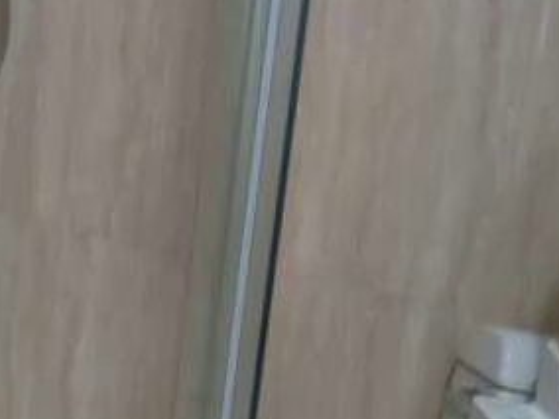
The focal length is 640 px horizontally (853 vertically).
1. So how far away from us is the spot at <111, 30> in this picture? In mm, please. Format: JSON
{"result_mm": 1013}
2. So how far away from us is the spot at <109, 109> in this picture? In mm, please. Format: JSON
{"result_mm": 1010}
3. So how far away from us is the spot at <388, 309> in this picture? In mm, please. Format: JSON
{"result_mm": 1104}
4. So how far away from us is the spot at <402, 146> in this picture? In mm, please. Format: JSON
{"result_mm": 1112}
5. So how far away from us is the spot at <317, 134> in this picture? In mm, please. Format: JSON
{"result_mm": 1085}
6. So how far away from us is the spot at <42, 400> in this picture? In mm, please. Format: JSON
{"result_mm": 980}
